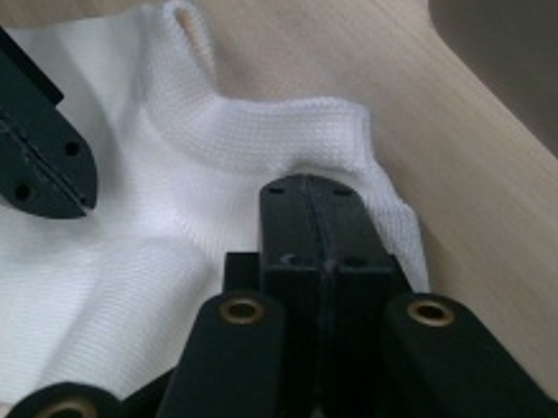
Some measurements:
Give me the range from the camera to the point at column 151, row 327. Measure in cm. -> about 8.8 centimeters
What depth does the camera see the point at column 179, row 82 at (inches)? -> about 3.8 inches
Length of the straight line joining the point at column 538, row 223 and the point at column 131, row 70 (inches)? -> about 3.4 inches
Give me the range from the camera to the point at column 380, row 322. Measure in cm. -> about 7.4 centimeters
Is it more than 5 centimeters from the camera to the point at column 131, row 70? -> yes
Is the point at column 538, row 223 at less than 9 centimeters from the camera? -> no
